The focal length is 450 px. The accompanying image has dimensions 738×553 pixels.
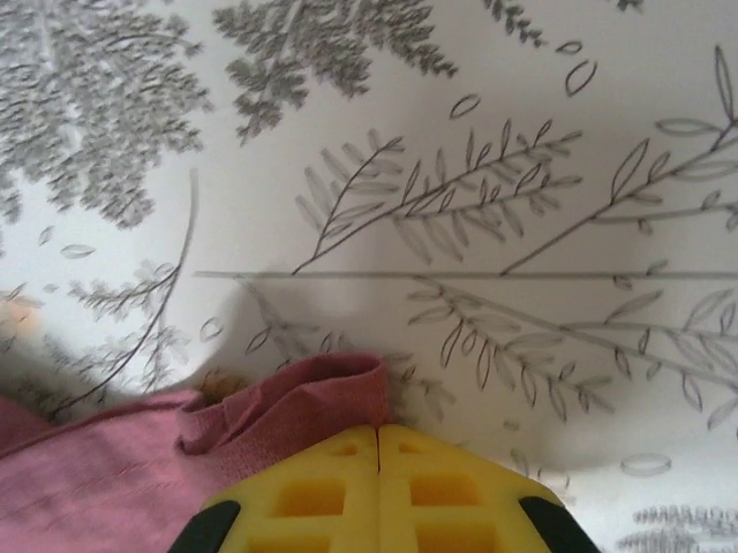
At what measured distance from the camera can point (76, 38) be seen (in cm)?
8.8

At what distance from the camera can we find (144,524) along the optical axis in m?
0.119

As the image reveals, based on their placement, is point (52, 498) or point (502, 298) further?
point (52, 498)

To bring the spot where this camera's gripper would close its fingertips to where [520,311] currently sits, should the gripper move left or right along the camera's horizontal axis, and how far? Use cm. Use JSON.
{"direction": "right", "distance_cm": 2.5}

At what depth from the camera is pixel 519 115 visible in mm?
69

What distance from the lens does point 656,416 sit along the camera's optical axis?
77 millimetres

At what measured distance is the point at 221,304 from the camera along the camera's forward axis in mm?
98

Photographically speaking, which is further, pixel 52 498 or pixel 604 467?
pixel 52 498

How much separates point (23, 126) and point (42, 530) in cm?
10.9

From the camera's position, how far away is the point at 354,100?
0.248 feet

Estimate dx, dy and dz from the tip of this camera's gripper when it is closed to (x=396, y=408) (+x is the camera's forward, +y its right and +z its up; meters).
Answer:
(0.000, 0.004, 0.008)

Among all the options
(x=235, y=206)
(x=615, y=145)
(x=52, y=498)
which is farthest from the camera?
(x=52, y=498)

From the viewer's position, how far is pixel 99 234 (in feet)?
0.337

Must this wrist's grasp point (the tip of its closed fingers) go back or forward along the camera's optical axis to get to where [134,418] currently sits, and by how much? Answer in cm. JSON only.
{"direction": "forward", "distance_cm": 2.1}

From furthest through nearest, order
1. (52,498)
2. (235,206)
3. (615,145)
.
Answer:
(52,498) > (235,206) > (615,145)

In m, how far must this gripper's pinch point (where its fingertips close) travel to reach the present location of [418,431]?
0.009

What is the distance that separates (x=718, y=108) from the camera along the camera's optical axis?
6.1 centimetres

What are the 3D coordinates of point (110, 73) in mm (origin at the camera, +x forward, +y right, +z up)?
(88, -52, 40)

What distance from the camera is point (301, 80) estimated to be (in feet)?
0.253

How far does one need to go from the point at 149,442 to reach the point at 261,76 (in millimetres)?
94

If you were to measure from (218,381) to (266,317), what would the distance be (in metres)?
0.024

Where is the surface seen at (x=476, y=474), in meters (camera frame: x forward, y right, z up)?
(0.070, 0.016, -0.031)

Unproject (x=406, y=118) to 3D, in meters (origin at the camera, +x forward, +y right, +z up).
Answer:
(0.074, 0.006, 0.026)

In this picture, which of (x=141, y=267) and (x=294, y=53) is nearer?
(x=294, y=53)

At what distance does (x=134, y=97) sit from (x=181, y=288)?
0.133 ft
